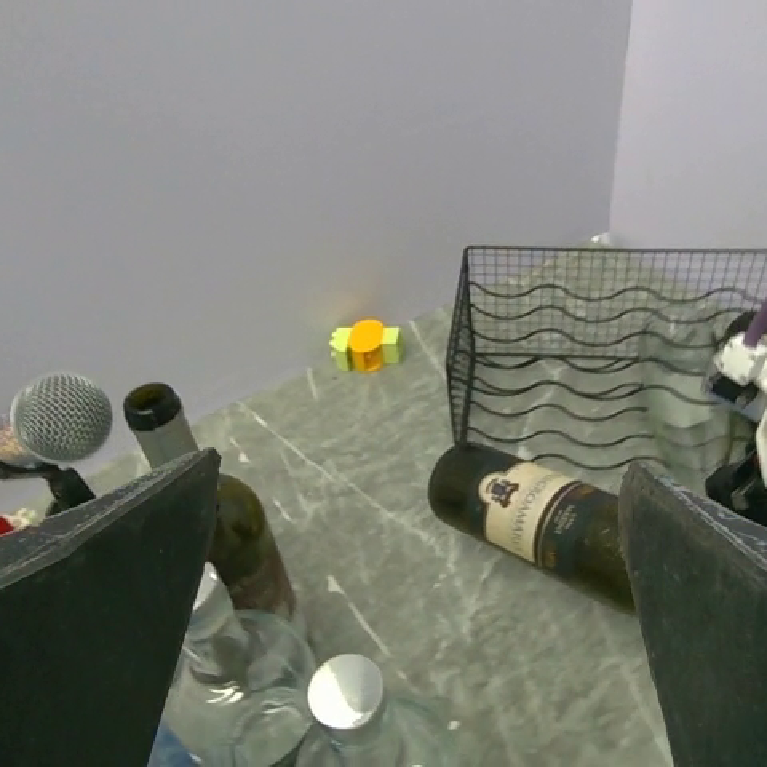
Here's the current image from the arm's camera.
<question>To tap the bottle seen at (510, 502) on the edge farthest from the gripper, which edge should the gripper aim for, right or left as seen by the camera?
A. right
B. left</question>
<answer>A.</answer>
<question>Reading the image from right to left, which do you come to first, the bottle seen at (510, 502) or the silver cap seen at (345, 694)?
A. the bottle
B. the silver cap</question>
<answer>A.</answer>
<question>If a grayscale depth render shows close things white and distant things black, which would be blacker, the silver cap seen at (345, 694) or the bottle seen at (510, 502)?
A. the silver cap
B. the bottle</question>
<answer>B.</answer>
